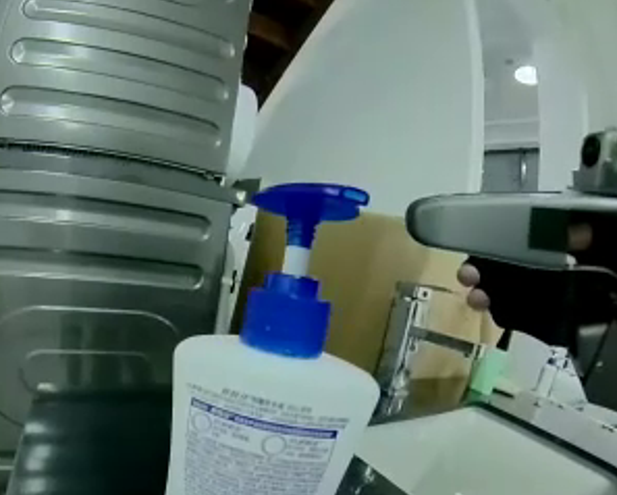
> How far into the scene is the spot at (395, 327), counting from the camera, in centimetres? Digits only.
49.8
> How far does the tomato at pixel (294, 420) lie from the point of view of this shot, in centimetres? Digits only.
Not in frame.
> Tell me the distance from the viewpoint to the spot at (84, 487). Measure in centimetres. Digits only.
11.7
